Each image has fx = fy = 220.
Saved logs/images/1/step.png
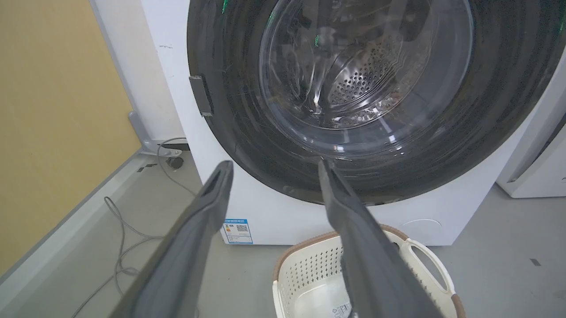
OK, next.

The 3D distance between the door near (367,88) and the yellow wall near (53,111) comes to 90.1 cm.
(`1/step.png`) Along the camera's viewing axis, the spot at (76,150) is 72.0 cm out.
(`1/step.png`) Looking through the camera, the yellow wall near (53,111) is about 64.4 cm away.
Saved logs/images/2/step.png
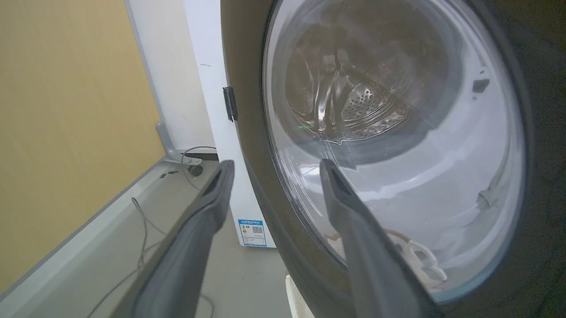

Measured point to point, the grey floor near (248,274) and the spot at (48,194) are 64.8 cm apart.
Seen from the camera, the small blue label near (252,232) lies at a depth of 60.9 cm.
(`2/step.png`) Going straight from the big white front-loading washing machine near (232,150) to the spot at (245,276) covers 37.2 cm.
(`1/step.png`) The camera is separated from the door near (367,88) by 37.7 cm.
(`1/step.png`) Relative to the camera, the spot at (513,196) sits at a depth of 66.5 cm.
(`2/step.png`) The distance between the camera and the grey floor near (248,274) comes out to 60.3 cm.
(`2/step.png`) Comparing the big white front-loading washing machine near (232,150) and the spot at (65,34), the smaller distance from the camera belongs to the big white front-loading washing machine near (232,150).
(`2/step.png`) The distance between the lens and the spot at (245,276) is 59.7 cm.
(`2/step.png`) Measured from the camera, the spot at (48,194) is 62.2 cm away.
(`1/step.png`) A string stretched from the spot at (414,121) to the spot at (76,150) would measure 99.9 cm.
